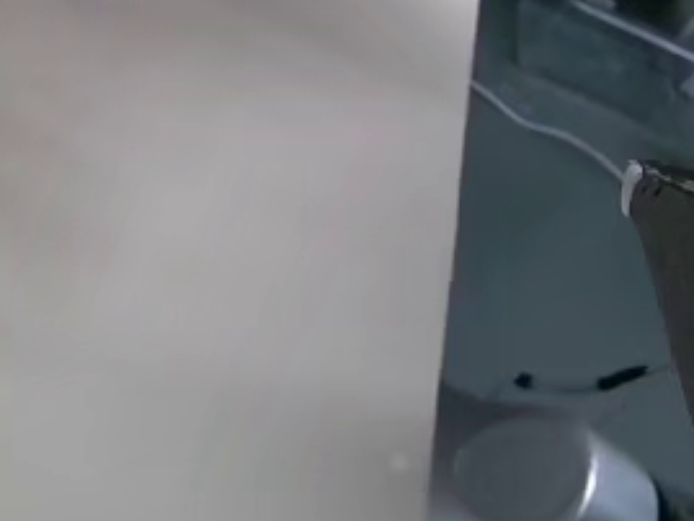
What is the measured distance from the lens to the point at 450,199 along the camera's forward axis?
0.36 meters

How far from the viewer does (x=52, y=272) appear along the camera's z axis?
0.27m

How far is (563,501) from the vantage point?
18.13 inches

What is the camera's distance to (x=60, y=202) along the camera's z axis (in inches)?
11.11

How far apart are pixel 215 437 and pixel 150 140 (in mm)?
98

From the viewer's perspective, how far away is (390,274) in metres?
0.33

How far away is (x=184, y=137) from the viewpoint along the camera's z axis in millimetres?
320

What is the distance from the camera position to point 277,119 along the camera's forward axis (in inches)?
13.58

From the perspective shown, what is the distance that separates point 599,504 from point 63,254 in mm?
279

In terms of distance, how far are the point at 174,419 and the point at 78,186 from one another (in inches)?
2.92

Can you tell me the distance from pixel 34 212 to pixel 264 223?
0.07 m

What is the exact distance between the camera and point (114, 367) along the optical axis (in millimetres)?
261

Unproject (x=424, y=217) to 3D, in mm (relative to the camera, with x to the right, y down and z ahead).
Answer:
(25, -15, 351)

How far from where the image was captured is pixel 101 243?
282mm

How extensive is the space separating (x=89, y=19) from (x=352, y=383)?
14.7cm

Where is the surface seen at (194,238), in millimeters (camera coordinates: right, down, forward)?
(-44, -6, 298)

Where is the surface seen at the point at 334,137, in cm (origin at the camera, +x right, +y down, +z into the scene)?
(-0.4, -4.2, 35.3)
